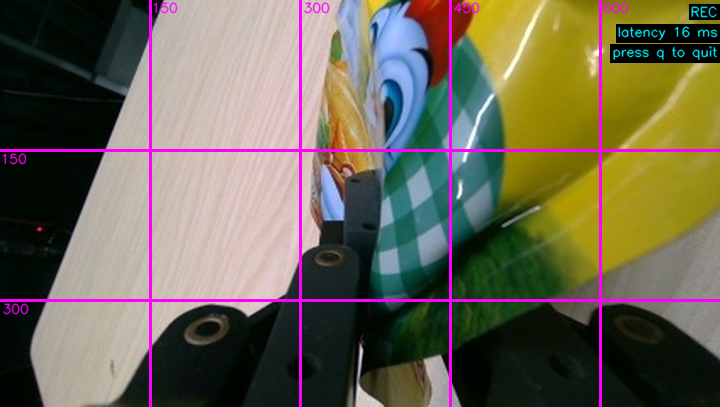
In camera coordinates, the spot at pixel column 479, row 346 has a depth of 6.2cm.
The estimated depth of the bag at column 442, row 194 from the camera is 5.4cm.
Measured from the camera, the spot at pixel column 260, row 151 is 26.5cm away.
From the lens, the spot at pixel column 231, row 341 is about 5.9cm away.
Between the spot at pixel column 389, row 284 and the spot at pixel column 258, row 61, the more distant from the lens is the spot at pixel column 258, row 61.
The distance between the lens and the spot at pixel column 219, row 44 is 34.0cm.
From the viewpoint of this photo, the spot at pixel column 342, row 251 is 7.9cm away.
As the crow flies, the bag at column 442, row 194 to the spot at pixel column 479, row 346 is 2.8cm.
